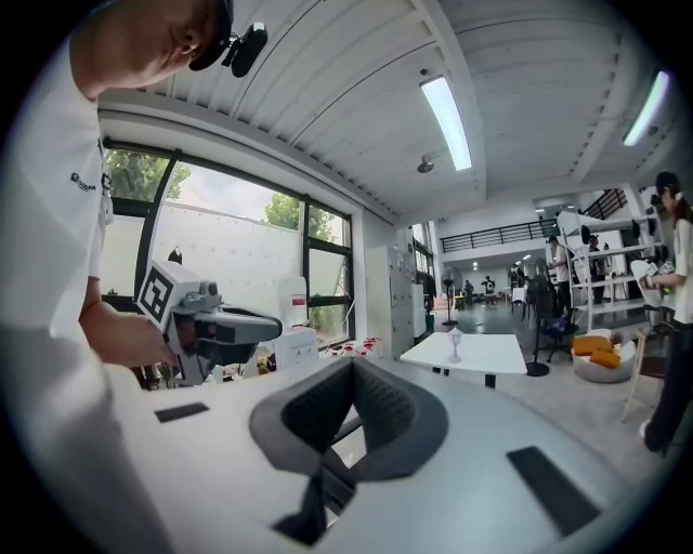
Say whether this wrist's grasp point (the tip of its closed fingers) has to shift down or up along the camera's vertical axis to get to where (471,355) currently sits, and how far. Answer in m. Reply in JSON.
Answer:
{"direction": "down", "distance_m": 0.436}

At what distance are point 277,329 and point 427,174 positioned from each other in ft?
9.419

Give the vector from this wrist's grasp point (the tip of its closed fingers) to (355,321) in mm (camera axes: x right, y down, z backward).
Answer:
(71, 749, -2559)

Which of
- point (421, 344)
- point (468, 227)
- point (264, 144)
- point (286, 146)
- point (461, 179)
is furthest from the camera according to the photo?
point (468, 227)

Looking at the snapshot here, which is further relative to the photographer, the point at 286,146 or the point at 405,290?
the point at 405,290

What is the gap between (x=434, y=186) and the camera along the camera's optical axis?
8.108 ft

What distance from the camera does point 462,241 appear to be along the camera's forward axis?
16.698ft

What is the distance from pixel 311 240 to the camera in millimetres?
2206

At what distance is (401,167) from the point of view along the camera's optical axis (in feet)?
6.754

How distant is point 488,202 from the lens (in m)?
2.425

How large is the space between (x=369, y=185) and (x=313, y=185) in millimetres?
1012

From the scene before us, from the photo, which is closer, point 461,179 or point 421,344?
point 421,344

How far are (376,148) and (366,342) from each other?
8.268 feet

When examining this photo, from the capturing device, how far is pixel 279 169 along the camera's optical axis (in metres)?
1.626

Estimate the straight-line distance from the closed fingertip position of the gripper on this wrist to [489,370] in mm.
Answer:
923

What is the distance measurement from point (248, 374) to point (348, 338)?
1678 millimetres

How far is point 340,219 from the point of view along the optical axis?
2.803 metres

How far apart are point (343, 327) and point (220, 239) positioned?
84.72 inches

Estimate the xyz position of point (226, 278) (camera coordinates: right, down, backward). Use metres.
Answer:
(-1.260, 0.046, -1.412)

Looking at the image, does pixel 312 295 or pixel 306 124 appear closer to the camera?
pixel 306 124

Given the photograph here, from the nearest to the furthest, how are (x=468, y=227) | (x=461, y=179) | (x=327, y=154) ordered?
1. (x=327, y=154)
2. (x=461, y=179)
3. (x=468, y=227)

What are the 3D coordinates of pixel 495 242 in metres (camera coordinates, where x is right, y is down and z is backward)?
(4.759, -1.035, -4.345)

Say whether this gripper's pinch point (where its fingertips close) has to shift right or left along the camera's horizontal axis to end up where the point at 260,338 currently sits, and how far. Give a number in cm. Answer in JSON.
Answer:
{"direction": "left", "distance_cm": 9.8}

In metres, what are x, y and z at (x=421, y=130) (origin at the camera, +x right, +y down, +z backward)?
(0.784, -1.618, -1.398)

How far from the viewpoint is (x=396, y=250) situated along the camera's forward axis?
2596 millimetres

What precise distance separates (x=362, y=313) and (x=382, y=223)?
187.3cm

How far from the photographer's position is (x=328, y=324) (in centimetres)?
243.0
